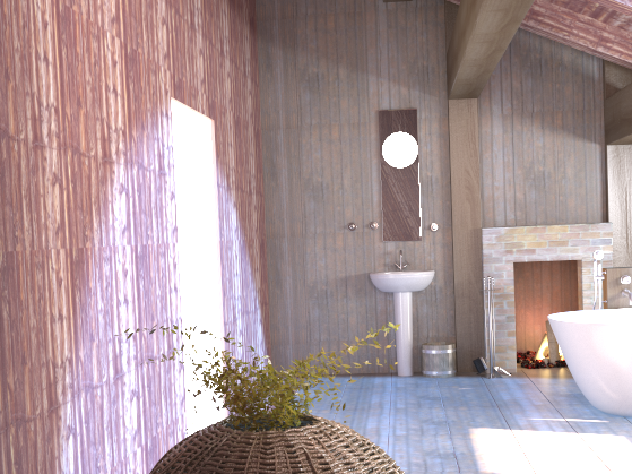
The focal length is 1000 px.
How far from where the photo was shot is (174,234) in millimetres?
5821

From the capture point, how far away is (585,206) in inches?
359

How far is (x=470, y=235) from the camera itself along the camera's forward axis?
9113 millimetres

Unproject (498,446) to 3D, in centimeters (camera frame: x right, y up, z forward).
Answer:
(108, -125, 595)

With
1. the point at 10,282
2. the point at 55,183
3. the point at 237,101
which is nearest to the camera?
the point at 10,282

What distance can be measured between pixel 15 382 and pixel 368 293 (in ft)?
19.9

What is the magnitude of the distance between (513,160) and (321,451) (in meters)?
6.82

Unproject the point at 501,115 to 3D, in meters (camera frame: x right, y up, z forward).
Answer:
(1.67, 1.08, 9.18)

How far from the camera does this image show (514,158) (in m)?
9.17

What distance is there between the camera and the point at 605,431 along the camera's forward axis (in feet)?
20.6

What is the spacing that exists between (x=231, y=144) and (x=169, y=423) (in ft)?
9.48

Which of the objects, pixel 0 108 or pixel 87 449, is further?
pixel 87 449

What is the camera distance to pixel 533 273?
406 inches

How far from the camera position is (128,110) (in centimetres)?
499

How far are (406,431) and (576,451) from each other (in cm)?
118

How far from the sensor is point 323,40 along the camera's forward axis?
30.5 ft

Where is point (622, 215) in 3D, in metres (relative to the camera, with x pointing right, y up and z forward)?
(2.71, 0.18, 9.00)

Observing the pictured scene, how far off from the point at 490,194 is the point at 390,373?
187 cm

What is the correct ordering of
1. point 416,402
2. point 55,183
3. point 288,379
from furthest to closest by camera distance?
point 416,402 → point 55,183 → point 288,379

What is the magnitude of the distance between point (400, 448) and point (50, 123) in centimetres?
311

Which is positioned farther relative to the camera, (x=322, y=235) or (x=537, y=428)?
(x=322, y=235)

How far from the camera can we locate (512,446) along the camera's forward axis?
5936mm

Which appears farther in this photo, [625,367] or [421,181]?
[421,181]
